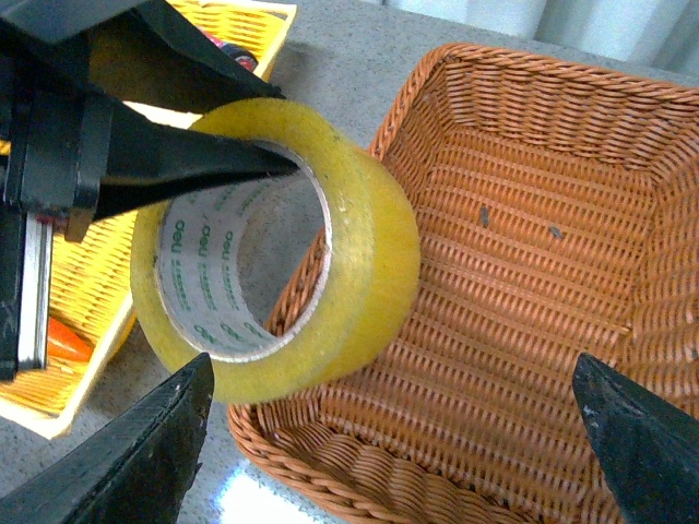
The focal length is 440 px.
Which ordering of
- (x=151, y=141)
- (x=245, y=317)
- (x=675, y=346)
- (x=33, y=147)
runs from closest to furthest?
(x=33, y=147) → (x=151, y=141) → (x=245, y=317) → (x=675, y=346)

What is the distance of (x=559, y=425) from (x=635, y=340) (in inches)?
2.97

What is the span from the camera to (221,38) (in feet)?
1.405

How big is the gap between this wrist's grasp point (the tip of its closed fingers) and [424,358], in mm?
201

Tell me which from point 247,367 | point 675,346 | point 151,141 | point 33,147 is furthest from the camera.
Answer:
point 675,346

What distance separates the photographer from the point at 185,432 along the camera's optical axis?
8.4cm

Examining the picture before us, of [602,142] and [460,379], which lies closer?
[460,379]

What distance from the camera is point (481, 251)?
32.2 centimetres

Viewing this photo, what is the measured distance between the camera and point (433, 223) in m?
0.337

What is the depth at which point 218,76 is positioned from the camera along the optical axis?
15.9cm

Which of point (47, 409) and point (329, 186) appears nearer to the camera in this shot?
point (329, 186)

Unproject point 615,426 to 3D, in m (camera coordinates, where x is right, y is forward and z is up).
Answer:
(0.053, 0.086, -0.032)

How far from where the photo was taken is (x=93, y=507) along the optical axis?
60 mm

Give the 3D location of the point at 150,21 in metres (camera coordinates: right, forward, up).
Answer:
(-0.062, 0.133, 0.076)

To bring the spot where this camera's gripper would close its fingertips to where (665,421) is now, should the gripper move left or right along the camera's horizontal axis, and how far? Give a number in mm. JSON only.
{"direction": "right", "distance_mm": 47}

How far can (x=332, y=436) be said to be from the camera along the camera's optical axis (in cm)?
27.4

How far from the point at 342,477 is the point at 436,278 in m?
0.150

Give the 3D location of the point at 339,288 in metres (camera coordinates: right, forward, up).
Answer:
(-0.004, 0.139, -0.007)

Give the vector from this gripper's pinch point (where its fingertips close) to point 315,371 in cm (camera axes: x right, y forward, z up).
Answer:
(-1.9, 4.1, -1.1)

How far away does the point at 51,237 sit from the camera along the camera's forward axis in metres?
0.122

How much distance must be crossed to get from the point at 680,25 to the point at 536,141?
6.98 inches

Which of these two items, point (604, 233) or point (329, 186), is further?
point (604, 233)

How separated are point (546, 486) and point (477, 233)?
0.173 meters

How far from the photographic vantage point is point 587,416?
96 millimetres

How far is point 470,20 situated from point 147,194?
0.421 meters

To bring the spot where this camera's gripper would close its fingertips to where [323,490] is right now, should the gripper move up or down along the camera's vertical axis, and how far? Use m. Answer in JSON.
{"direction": "down", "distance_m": 0.091}

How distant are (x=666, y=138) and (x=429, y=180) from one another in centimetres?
17.6
